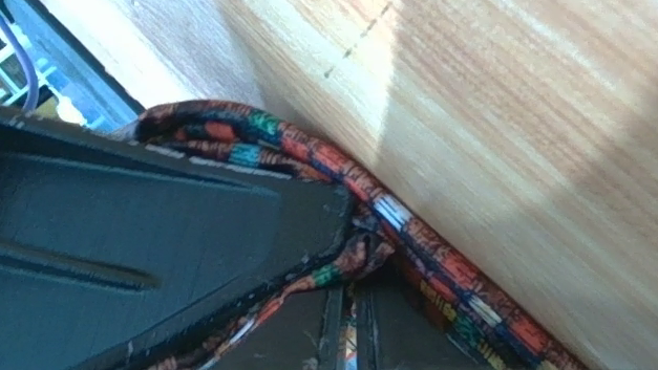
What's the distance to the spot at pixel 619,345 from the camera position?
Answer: 0.088 m.
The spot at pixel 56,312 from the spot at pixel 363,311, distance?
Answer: 0.053 m.
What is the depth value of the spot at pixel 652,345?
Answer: 0.080 m.
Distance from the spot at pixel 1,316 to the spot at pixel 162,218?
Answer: 0.031 m.
